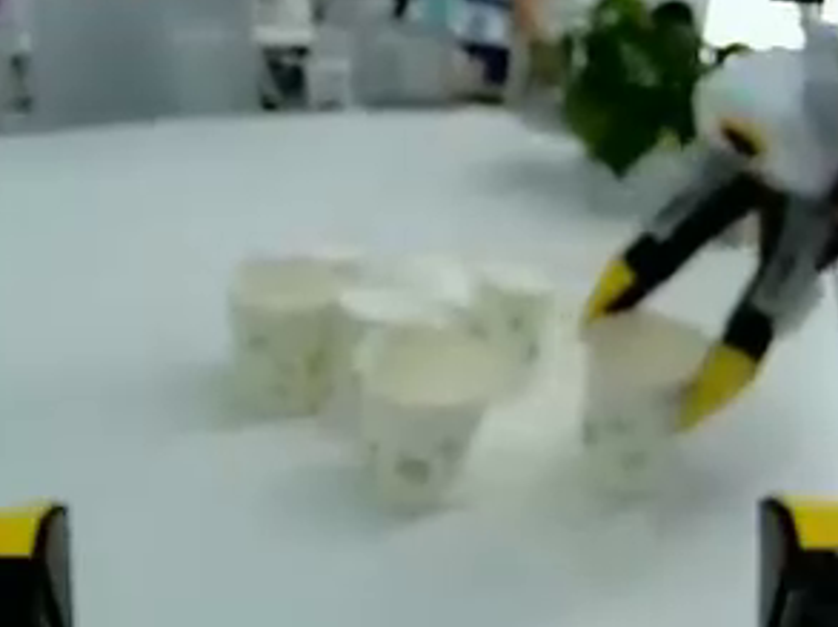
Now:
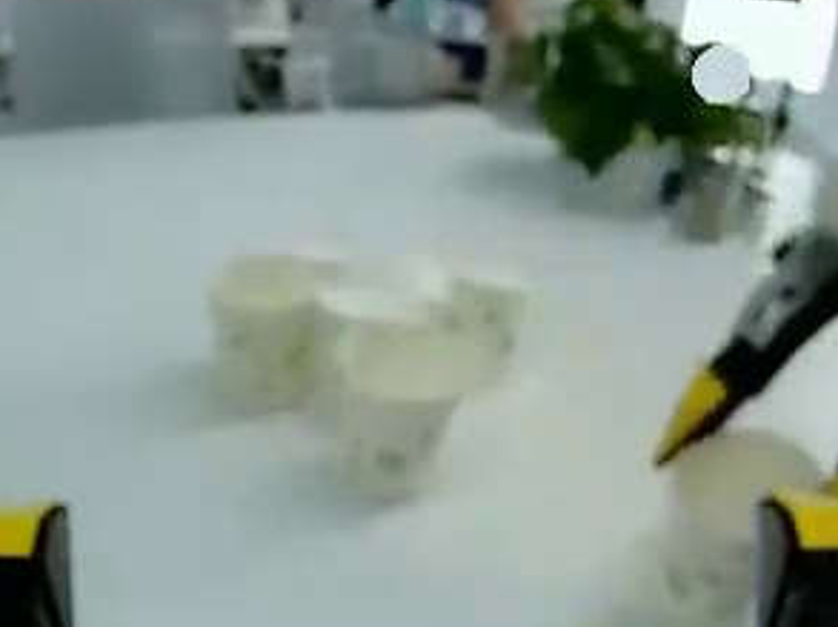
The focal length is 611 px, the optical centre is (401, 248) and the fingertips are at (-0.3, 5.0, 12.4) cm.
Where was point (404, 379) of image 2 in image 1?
[426, 383]
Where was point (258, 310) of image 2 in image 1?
[278, 311]
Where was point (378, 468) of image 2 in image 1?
[399, 475]
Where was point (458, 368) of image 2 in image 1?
[482, 374]
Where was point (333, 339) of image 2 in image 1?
[353, 342]
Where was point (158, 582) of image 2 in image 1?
[168, 583]
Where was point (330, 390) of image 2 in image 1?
[349, 394]
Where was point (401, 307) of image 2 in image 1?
[423, 309]
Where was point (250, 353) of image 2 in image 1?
[269, 355]
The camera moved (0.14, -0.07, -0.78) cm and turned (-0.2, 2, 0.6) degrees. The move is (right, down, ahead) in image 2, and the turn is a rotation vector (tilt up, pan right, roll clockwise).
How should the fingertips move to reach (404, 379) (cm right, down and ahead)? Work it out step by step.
Match in image 1: (426, 383)
Lens distortion: small
Without the rotation = (426, 383) rotated by (0.2, -2, -0.6) degrees = (406, 380)
Shift in x = 406 - 404 = 2 px, too small to triangulate
Depth by eye ≈ 30.2 cm
Right of the camera = (x - centre x) * depth / focal length = (404 - 401) * 30.2 / 611 = 0.1 cm
Down from the camera = (y - centre y) * depth / focal length = (379 - 248) * 30.2 / 611 = 6.5 cm
Offset = (right, down, depth) - fingertips = (0.1, 6.5, 30.2) - (-0.3, 5.0, 12.4) = (0.4, 1.5, 17.8) cm
Would the fingertips close on that exact spot? no
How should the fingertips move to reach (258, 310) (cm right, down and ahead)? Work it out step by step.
Match in image 1: (278, 311)
Lens distortion: small
Without the rotation = (278, 311) rotated by (0.2, -2, -0.6) degrees = (256, 311)
Shift in x = 256 - 258 = -2 px, too small to triangulate
Depth by eye ≈ 34.4 cm
Right of the camera ≈ -8.2 cm
Down from the camera ≈ 3.6 cm
Offset = (right, down, depth) - fingertips = (-8.2, 3.6, 34.4) - (-0.3, 5.0, 12.4) = (-7.9, -1.4, 22.0) cm
Would the fingertips close on that exact spot? no
